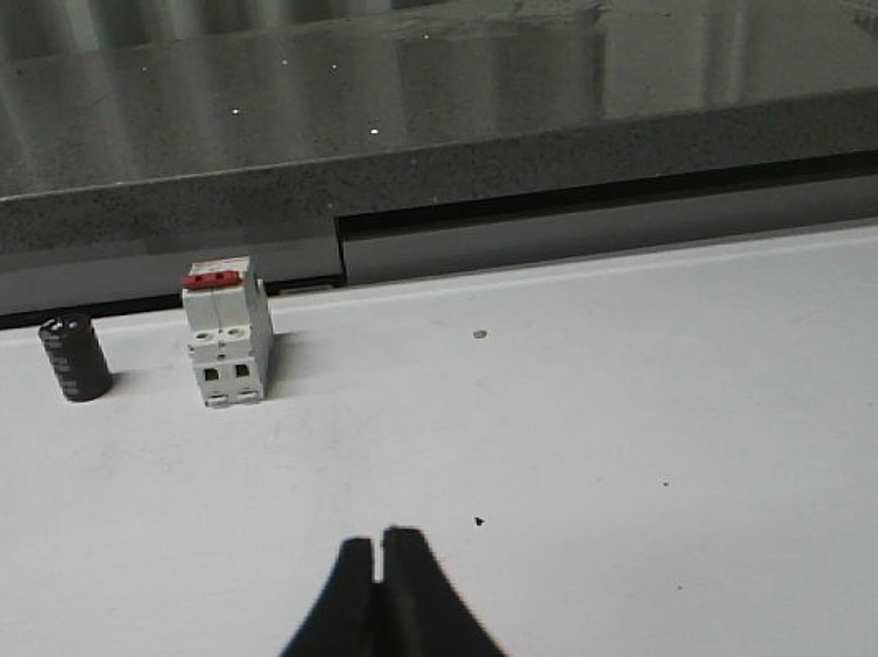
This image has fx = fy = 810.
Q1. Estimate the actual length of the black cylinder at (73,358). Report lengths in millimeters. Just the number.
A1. 52

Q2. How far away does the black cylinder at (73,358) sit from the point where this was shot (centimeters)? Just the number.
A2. 47.5

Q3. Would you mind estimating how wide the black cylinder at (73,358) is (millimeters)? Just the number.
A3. 29

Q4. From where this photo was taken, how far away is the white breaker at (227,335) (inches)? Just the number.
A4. 17.6

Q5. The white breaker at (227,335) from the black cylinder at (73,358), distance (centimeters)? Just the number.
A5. 9.9

